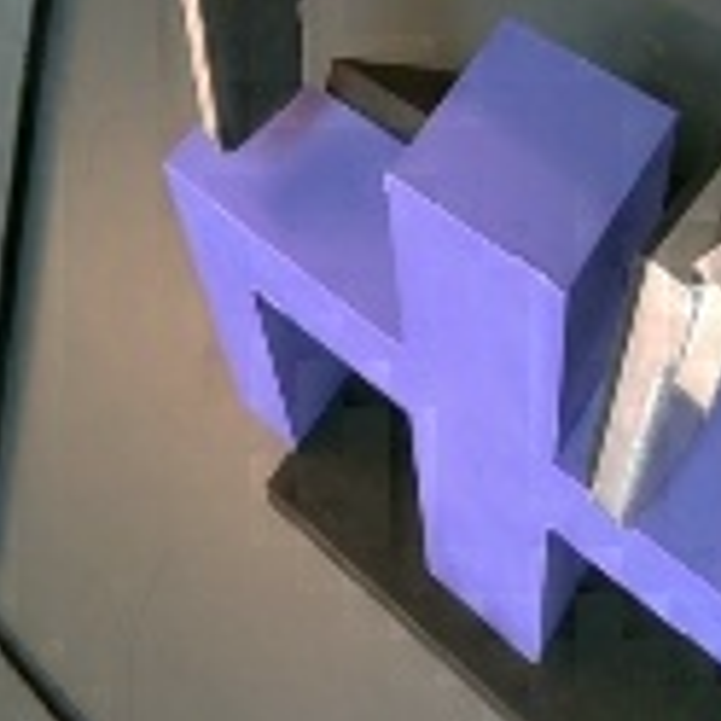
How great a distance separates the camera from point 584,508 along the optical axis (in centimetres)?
14.5

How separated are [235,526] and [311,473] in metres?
0.07

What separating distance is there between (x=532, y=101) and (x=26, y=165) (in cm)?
23.8

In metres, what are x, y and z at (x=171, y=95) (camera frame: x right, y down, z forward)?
(-0.057, -0.060, 0.281)

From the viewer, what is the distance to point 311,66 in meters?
0.25

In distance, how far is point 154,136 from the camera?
288 millimetres

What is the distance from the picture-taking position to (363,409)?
23.6 centimetres

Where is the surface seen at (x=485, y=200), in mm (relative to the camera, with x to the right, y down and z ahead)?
(17, -16, 127)

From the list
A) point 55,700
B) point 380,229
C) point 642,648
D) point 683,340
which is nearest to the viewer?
point 683,340

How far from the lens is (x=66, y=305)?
1.057ft

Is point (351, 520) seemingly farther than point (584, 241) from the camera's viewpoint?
Yes

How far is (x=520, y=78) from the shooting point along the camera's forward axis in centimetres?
13.7

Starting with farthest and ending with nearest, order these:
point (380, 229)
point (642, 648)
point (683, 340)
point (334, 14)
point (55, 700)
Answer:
point (55, 700) → point (334, 14) → point (642, 648) → point (380, 229) → point (683, 340)

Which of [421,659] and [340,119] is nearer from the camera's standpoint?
[340,119]

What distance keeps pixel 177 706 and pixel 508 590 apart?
0.17 m

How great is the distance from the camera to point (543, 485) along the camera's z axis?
15.1cm

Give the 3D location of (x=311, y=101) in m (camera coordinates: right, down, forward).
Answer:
(-0.010, -0.039, 0.189)

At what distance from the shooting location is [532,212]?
12.5 centimetres

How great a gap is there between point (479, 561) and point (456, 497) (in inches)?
0.64

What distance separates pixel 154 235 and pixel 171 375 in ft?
0.11

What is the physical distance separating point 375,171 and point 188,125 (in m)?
0.12

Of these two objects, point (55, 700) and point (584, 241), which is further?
point (55, 700)

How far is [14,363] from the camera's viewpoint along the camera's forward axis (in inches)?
13.52
